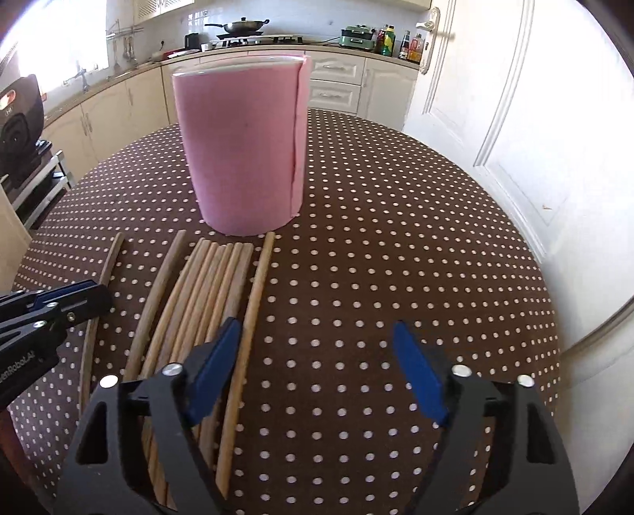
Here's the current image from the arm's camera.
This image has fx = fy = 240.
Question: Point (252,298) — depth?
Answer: 13.3 centimeters

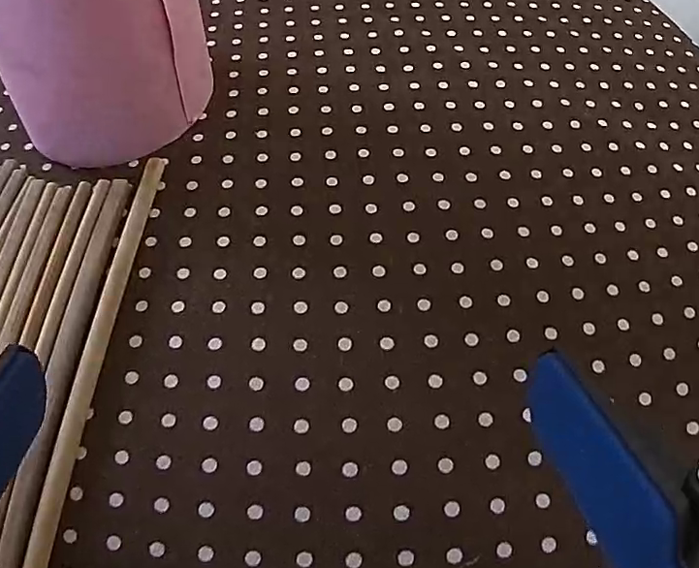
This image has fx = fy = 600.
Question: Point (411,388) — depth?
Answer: 16.4 centimeters

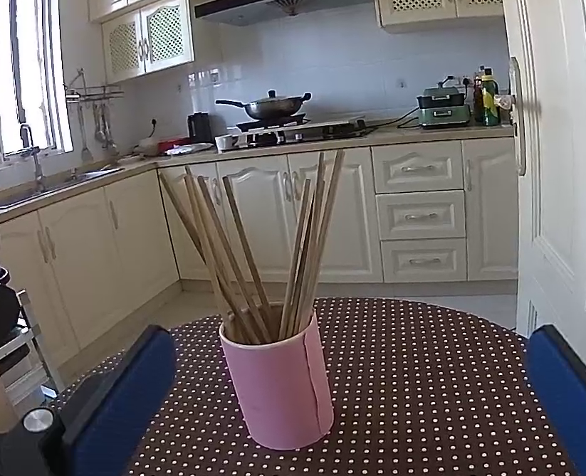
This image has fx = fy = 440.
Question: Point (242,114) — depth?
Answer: 258.0 centimeters

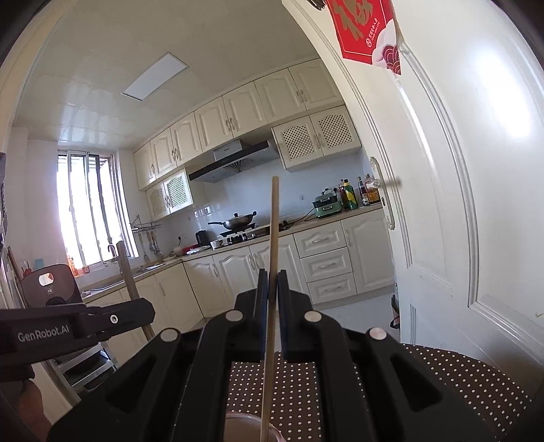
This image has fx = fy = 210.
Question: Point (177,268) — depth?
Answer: 189.3 centimeters

